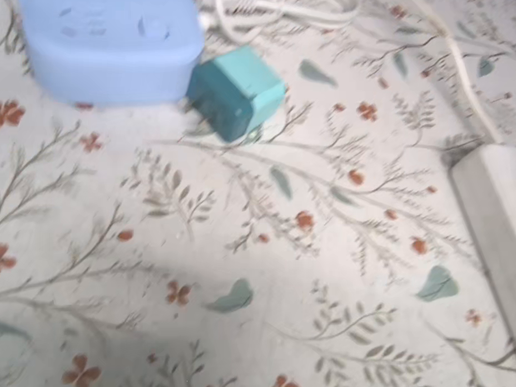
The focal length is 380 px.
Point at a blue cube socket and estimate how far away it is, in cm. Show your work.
Location: (107, 23)
Opposite edges: (21, 21), (200, 21)
Apparent span = 200 - 21 = 179 px
Actual span: about 9.6 cm
Depth = focal length * actual span / apparent span = 380 * 9.6 / 179 = 20.4 cm
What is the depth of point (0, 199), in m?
0.18
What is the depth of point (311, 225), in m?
0.22
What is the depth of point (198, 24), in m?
0.22
